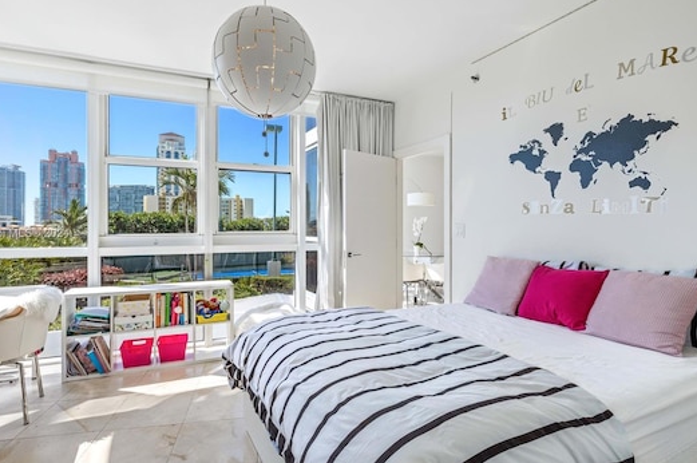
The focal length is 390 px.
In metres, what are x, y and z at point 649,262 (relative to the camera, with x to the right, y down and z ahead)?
(1.70, 0.18, 2.30)

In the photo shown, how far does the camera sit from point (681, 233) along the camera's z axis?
2176 mm

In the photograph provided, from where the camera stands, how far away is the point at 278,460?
1677mm

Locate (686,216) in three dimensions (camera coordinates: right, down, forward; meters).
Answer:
(1.79, -0.08, 2.16)

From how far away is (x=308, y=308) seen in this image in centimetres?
428

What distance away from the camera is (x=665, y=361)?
1749 mm

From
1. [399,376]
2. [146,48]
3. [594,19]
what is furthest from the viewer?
[146,48]

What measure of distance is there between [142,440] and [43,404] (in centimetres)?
100

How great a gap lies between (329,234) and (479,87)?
1945 mm

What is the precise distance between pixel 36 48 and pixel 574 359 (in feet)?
13.9

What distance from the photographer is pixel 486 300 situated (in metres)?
2.81

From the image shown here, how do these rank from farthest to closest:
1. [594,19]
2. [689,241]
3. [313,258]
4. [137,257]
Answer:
[313,258] → [137,257] → [594,19] → [689,241]

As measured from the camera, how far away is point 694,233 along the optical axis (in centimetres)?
213

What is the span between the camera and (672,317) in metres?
1.91

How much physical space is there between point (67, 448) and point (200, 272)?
1945 mm

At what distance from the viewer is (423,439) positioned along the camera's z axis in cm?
102

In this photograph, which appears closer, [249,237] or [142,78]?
[142,78]

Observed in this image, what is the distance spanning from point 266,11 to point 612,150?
85.2 inches

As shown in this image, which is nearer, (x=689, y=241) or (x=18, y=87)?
(x=689, y=241)

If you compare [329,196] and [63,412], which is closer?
[63,412]

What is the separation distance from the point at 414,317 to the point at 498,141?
1.65 meters

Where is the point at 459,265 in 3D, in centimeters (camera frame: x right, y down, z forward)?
(99, 31, 354)

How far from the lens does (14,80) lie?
308 centimetres
